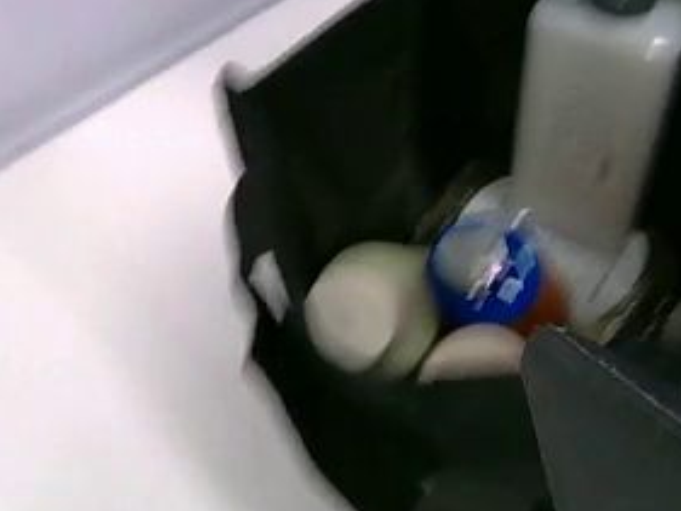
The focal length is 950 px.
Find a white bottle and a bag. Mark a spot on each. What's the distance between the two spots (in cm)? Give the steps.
White bottle: at (609, 37), depth: about 46.7 cm
Bag: at (398, 98), depth: about 49.5 cm
Difference in the image plane: about 10.4 cm
Depth difference = 49.5 - 46.7 = 2.8 cm
Distance = sqrt(difference in the image plane^2 + depth difference^2) = sqrt(10.4^2 + 2.8^2) = 10.8 cm
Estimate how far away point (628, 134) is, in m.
0.494
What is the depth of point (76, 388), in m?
0.622
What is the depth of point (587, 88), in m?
0.488
